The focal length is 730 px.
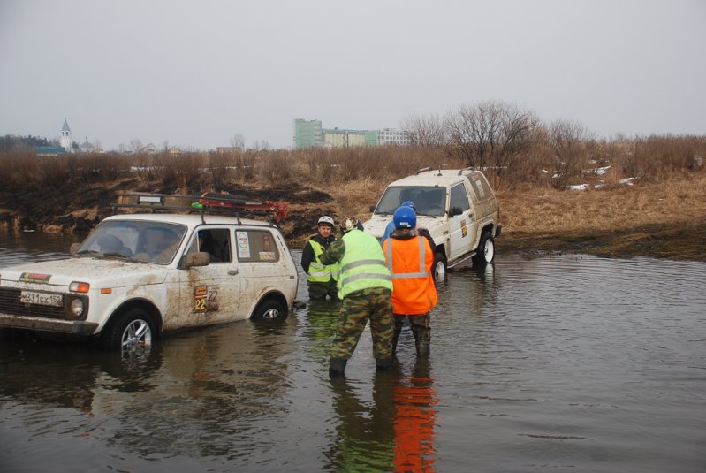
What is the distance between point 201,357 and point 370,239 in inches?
98.6

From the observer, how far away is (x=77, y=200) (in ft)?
106

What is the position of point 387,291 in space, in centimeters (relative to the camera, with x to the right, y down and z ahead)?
(36, 57, 758)

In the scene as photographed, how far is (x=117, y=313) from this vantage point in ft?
26.6

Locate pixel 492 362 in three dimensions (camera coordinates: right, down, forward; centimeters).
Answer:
(160, 145, 841)

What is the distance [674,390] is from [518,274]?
8.48 m

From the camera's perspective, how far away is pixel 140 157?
1442 inches

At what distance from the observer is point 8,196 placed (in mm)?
34312

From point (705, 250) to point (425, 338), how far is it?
40.5 ft

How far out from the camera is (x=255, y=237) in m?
10.3

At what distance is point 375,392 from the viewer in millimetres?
7230

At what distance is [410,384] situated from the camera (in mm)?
7551

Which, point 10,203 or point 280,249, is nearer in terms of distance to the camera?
point 280,249

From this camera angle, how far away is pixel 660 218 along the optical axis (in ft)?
77.4

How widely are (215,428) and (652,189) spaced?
81.2ft

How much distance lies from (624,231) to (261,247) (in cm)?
1502

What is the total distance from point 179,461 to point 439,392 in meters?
2.86

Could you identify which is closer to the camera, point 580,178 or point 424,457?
point 424,457

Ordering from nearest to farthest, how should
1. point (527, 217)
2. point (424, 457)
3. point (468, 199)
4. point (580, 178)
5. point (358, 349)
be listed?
point (424, 457), point (358, 349), point (468, 199), point (527, 217), point (580, 178)

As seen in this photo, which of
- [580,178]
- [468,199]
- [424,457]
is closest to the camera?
[424,457]

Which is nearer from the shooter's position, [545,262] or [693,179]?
[545,262]

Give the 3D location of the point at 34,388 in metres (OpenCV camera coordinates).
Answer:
(-3.09, 1.48, 7.12)

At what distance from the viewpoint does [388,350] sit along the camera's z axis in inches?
309
